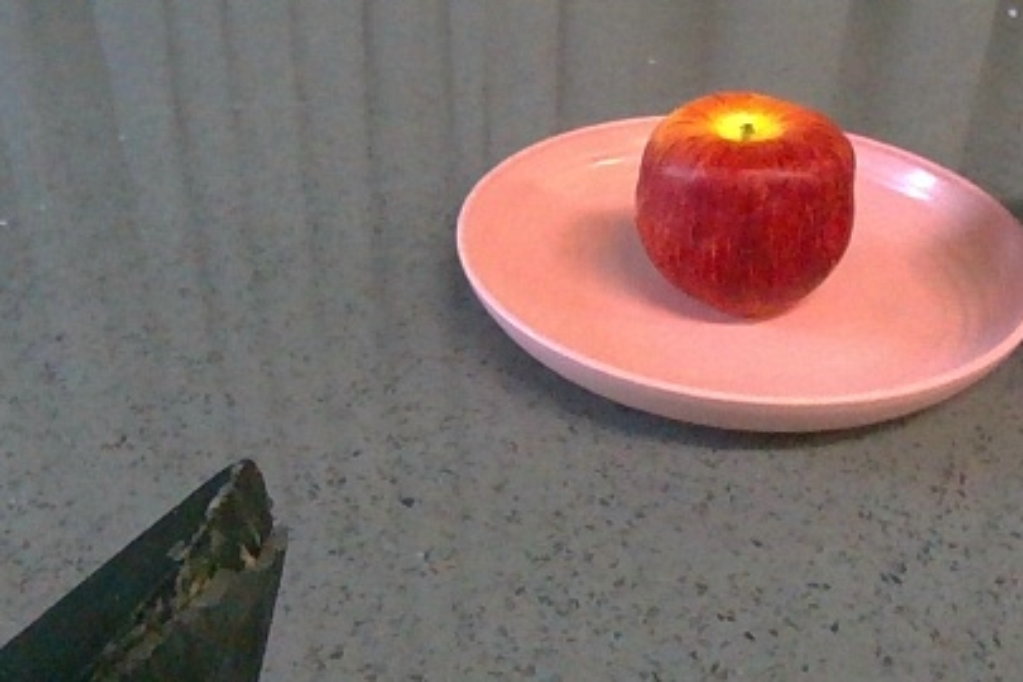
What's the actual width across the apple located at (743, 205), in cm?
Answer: 7.0
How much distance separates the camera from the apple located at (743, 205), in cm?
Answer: 30.4
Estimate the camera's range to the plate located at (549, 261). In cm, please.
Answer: 36.3
